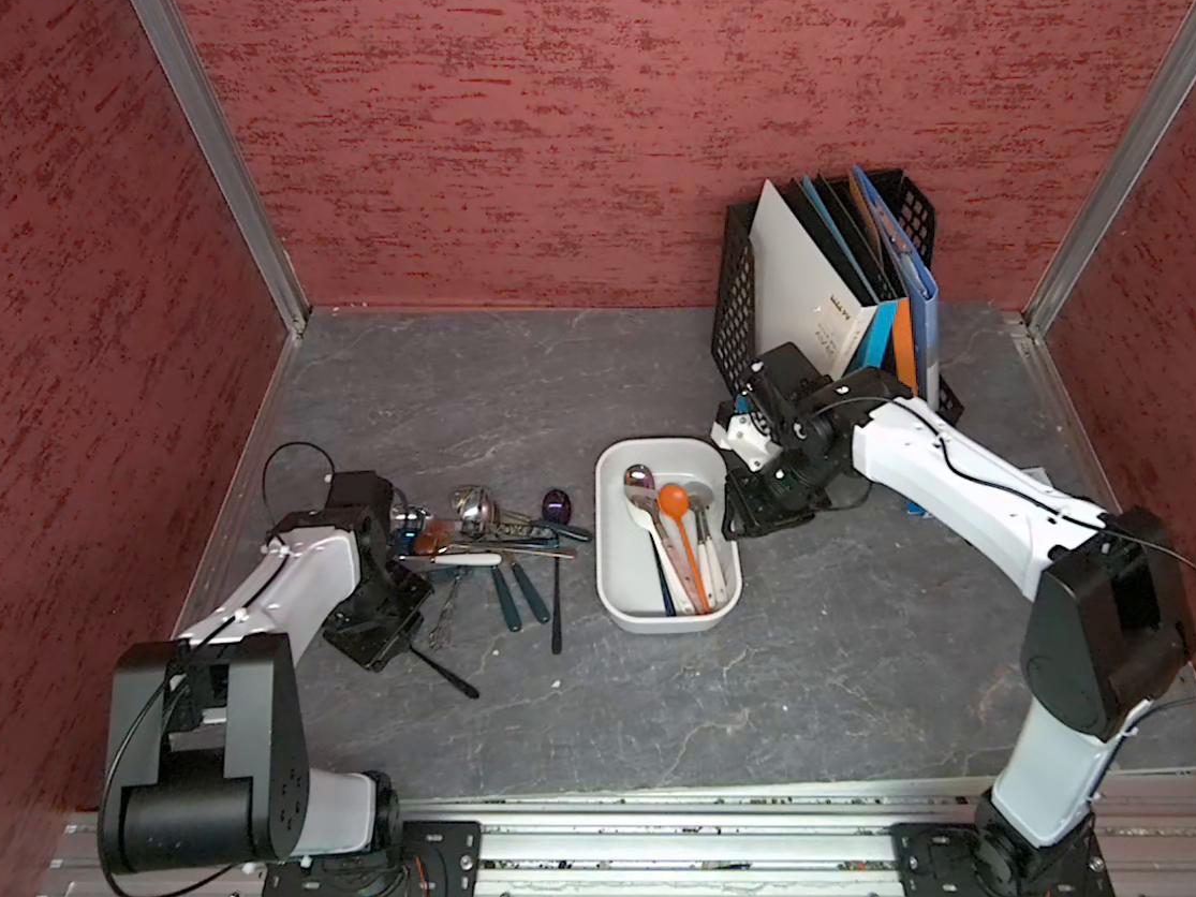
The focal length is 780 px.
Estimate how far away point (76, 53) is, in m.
0.775
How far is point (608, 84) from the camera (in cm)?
96.0
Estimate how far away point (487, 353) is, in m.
1.179
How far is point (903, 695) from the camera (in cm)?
86.5
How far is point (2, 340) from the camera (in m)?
0.688
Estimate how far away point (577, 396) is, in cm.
112.7
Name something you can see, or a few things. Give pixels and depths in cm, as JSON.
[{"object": "orange spoon", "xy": [673, 500], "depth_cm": 99.6}, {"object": "dark blue handled spoon", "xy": [638, 479], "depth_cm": 101.4}, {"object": "black mesh file holder", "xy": [914, 197], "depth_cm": 101.7}, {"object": "orange folder", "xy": [904, 327], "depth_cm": 87.4}, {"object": "teal folder", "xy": [876, 315], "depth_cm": 82.7}, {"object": "blue folder", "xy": [925, 293], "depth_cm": 84.5}]
